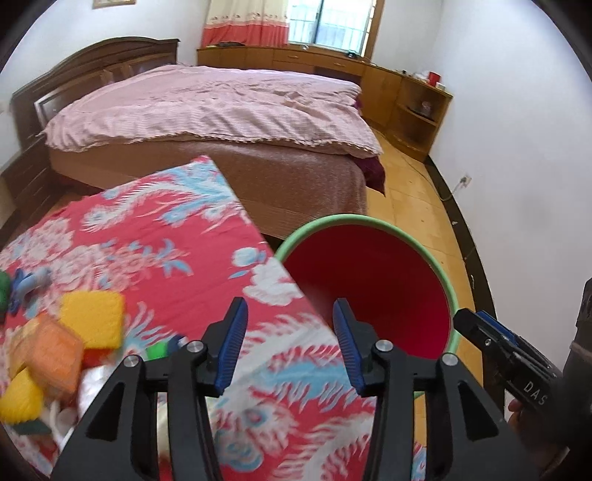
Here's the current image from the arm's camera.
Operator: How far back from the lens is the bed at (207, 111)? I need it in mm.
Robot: 645 mm
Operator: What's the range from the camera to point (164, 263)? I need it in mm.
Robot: 198 mm
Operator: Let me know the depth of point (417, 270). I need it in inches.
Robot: 12 in
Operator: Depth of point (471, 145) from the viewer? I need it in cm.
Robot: 114 cm
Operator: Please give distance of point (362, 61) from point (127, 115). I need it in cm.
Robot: 272 cm
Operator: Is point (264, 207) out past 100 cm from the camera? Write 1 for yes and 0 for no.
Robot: 0
